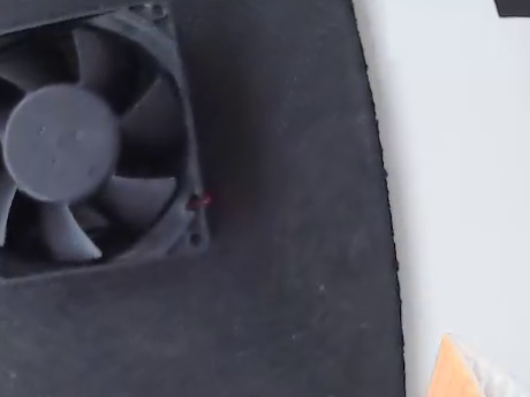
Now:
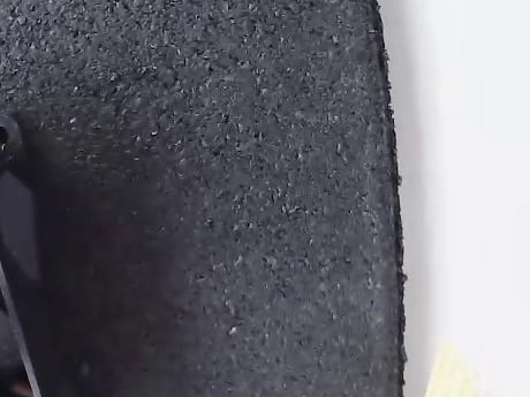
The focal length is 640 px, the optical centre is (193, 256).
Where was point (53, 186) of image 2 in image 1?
[186, 59]
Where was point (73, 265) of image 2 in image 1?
[194, 103]
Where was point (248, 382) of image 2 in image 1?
[295, 179]
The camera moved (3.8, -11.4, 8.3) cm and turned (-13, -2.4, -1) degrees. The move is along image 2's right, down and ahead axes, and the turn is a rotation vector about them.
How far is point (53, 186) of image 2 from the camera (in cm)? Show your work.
Match in image 1: (186, 59)
Lens distortion: too large to triangulate
Estimated depth ~ 13.2 cm
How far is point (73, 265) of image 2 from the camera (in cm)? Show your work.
Match in image 1: (194, 103)
Lens distortion: small
With the camera's turn undone = (194, 103) rotated by (13, 2.4, 1) degrees = (226, -62)
Shift in y = -62 - 265 = -327 px
Pixels from centre = -62 - 256 = -318 px
Depth = (focal length * move down - pixels from centre * move ahead) / shift = (640 * (-11.4) - (-318) * 8.3) / (-327) = (-7296 - (-2639.4)) / (-327) = -4656.6 / (-327) = 14.2 cm
